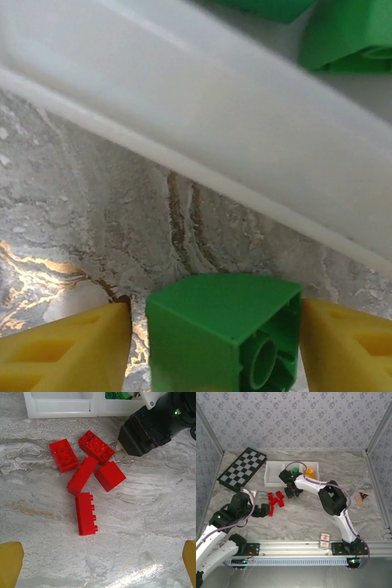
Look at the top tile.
Along the camera's viewing axis, the green brick at column 226, row 326 is 6.8cm out.
Pixel column 314, row 348 appears at a camera distance of 7.5cm.
The camera depth at pixel column 336, row 252 is 9.4cm.
Along the camera's viewing axis, pixel column 350, row 90 is 8.1cm out.
Pixel column 357, row 333 lies at roughly 6.9cm from the camera.
Depth-wise, of pixel column 50, row 270 and pixel column 104, row 356, the nearer is pixel column 104, row 356.
